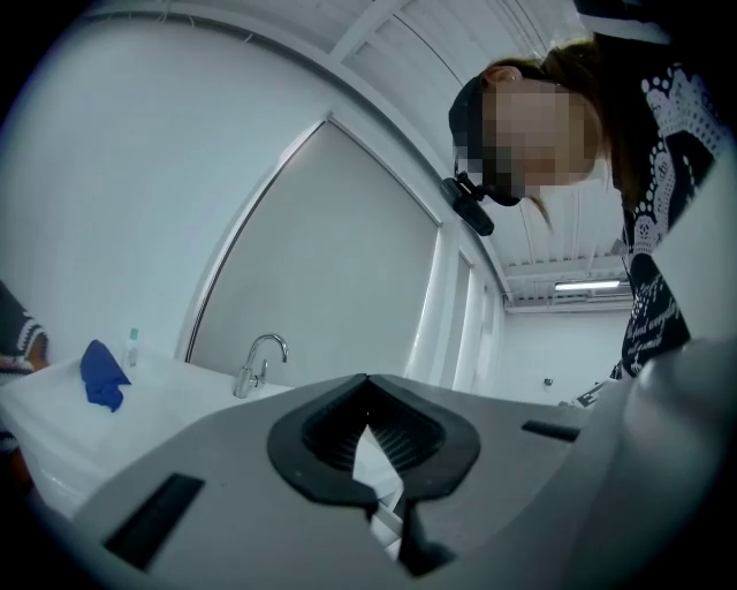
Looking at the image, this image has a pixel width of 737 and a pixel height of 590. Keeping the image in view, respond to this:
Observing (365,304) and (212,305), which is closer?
(212,305)

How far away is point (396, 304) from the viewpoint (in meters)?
1.36

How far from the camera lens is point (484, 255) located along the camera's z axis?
244.7 cm

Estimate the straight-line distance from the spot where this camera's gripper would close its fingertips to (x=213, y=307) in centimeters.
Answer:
84.0

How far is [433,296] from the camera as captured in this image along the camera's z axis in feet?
5.41

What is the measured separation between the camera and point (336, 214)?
1049 millimetres

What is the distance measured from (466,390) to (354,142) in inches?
117.88

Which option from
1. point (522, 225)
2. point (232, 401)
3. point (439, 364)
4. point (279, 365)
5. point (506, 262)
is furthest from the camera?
point (506, 262)

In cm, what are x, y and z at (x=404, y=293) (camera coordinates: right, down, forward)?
(33.2, 0.5, 144.1)

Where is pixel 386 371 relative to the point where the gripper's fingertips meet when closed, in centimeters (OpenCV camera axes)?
(15.4, 55.7, 115.8)

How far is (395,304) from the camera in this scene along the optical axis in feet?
4.45

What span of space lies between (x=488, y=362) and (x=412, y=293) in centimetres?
224.1

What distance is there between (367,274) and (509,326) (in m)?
4.00

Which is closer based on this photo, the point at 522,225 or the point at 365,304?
the point at 365,304

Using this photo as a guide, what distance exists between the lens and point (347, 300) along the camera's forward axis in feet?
3.51

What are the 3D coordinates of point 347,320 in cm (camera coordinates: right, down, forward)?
(-11.2, 17.5, 106.2)

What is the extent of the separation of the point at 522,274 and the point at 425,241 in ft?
7.64

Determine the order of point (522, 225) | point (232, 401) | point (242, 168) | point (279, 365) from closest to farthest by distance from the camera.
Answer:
point (232, 401) → point (242, 168) → point (279, 365) → point (522, 225)

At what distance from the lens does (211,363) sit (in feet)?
1.91

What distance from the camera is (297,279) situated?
2.873ft

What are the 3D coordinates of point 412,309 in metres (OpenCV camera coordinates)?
(0.420, 0.148, 1.502)

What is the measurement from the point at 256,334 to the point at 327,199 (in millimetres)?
878

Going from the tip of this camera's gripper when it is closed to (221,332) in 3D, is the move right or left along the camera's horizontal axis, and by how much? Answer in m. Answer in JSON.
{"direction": "left", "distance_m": 0.641}

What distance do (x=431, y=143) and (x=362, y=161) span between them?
76.1 cm

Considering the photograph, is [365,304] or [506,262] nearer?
[365,304]

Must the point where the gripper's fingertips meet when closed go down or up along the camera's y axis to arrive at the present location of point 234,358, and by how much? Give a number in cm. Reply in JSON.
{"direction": "down", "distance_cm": 24.8}

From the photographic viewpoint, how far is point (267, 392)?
22.22 inches
